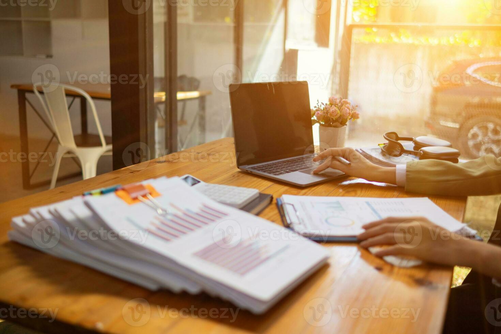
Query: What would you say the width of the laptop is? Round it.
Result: That'd be about 33cm.
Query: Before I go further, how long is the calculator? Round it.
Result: Best guess, 16cm.
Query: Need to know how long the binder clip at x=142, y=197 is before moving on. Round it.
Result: 9cm, roughly.
